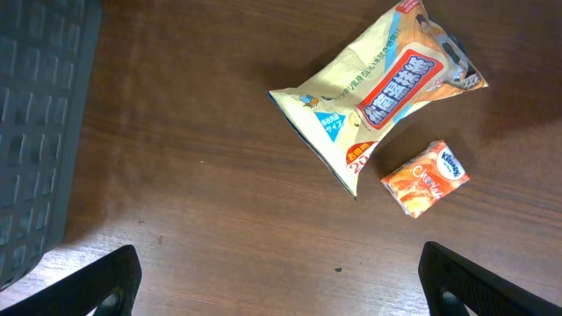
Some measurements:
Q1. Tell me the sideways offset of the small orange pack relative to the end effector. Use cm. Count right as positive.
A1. 15.8

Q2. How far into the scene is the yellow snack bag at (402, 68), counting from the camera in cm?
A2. 28.0

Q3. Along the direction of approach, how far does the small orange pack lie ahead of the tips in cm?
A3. 18.9

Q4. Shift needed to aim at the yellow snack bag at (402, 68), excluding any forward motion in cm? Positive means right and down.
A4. 12.0, -2.9

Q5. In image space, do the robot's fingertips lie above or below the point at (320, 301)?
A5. above

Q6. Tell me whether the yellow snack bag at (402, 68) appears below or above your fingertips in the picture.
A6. above

